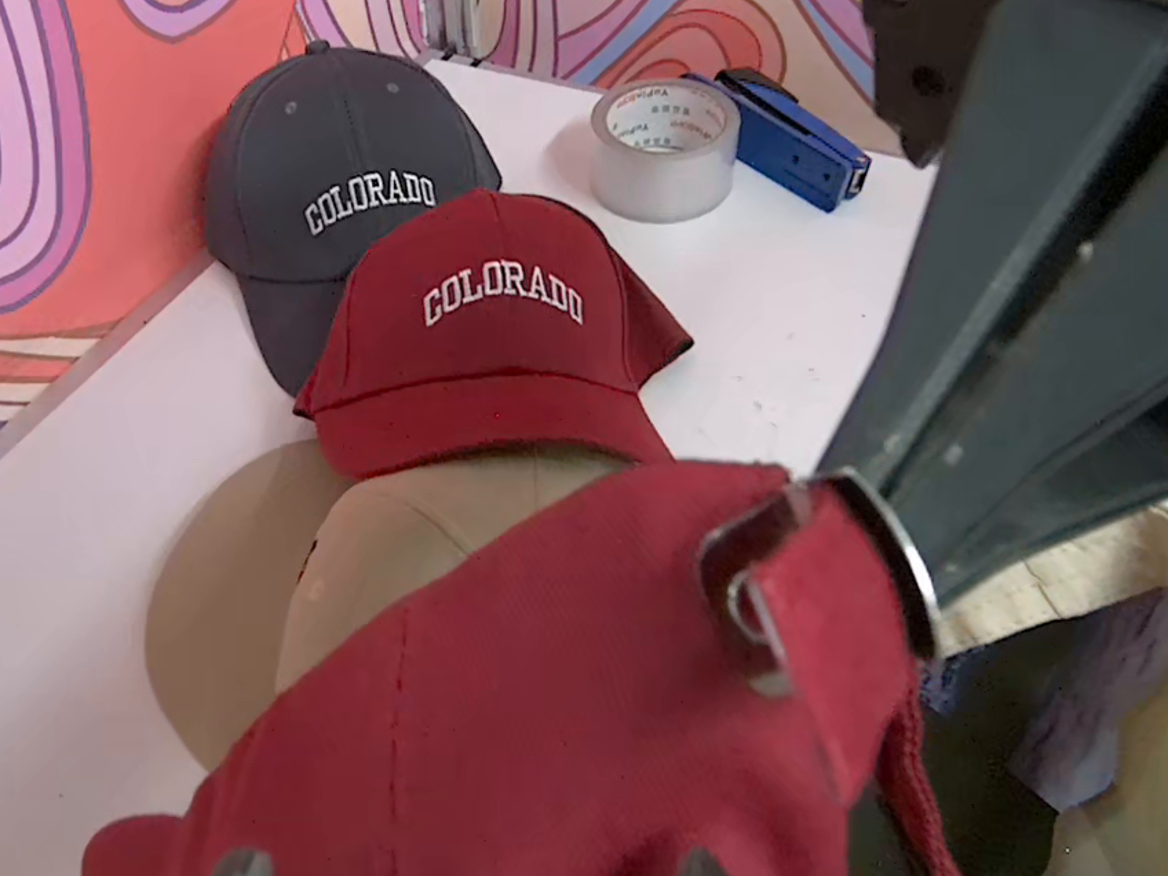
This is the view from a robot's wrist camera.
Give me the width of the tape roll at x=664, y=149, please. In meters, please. Approximately 0.091 m
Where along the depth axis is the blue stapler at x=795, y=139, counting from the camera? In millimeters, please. Approximately 619 mm
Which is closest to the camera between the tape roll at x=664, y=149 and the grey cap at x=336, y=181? The grey cap
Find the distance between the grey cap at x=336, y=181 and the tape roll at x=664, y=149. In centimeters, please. Approximately 23.5 cm
